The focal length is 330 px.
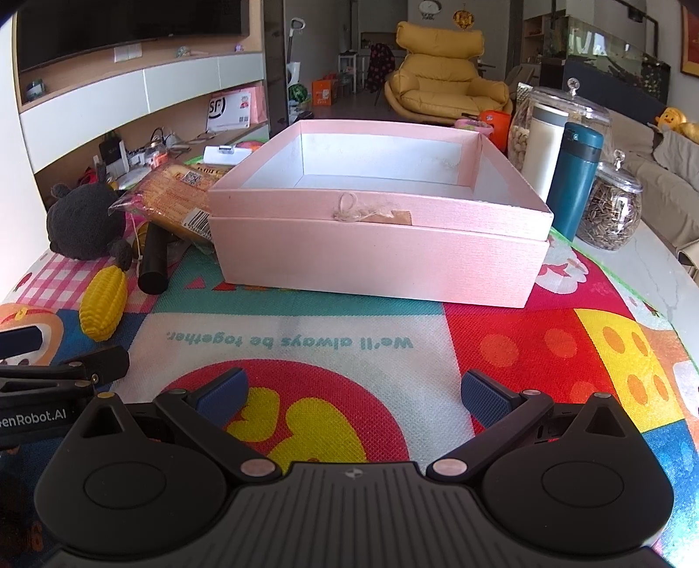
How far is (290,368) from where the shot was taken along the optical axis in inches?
6.29

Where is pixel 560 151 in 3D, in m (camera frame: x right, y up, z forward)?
(0.295, 0.205, 0.365)

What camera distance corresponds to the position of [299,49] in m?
2.873

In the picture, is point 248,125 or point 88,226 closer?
point 88,226

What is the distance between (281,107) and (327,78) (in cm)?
218.5

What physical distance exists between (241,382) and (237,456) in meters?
0.065

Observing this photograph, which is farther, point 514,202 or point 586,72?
point 586,72

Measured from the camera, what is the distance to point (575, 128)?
12.81 inches

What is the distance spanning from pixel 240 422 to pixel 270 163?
204mm

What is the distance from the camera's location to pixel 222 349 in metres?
0.168

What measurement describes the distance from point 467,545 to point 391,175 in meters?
0.343

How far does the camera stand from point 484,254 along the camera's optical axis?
0.168 m

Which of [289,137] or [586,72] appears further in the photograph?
[586,72]

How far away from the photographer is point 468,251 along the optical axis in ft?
0.553

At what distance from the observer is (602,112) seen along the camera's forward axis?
0.473m

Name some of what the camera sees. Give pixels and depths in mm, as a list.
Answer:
- teal flask (575, 179): 361 mm

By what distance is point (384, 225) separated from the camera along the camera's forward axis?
165 mm

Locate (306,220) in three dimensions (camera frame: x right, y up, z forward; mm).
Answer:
(-25, 39, 169)
